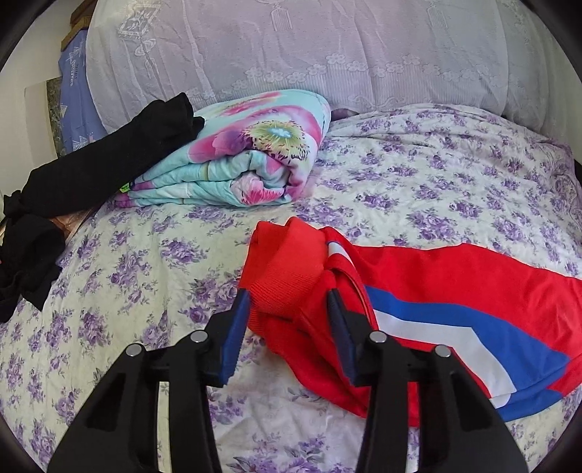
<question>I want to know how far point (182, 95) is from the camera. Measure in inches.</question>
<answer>Roughly 11.3 in.</answer>
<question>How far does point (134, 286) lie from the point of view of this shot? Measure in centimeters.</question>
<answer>Roughly 20.7 cm from the viewpoint.</answer>
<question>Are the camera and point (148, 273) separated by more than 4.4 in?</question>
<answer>Yes</answer>
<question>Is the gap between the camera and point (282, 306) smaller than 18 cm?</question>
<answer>Yes</answer>
